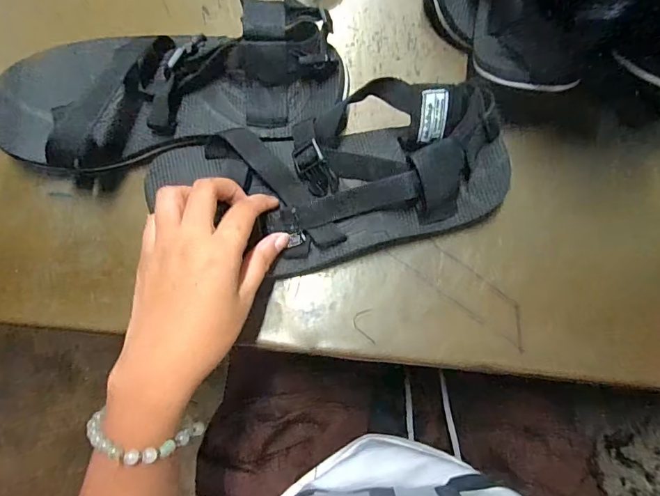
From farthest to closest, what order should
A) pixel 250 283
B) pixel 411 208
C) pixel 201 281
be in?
pixel 411 208 → pixel 250 283 → pixel 201 281

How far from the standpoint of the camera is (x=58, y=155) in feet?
1.012

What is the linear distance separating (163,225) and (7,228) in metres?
0.172

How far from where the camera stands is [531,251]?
0.355m

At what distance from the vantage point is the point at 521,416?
17.61 inches

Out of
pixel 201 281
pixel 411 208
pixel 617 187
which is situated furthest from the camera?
pixel 617 187

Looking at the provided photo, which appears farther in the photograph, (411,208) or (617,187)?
(617,187)

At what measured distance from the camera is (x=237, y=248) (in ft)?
0.884

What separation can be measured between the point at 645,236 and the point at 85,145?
1.484 feet

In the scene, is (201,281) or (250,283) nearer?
(201,281)

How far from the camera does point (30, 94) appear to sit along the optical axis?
1.108ft

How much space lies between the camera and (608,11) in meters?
0.288

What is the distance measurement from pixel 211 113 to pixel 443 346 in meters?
0.257

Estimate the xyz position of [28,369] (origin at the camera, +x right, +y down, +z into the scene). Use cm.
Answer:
(-74.0, 29.8, 106.9)

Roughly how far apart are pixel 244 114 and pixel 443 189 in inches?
6.49

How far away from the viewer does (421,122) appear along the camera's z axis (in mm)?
317

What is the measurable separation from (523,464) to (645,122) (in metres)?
0.333

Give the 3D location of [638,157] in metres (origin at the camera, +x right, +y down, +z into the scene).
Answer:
(0.258, -0.075, 0.364)

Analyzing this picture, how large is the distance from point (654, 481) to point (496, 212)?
0.484 metres

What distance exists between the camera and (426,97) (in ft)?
1.023

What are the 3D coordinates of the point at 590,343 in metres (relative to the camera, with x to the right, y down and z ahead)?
(0.206, 0.076, 0.345)

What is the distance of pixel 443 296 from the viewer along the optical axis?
1.137 ft
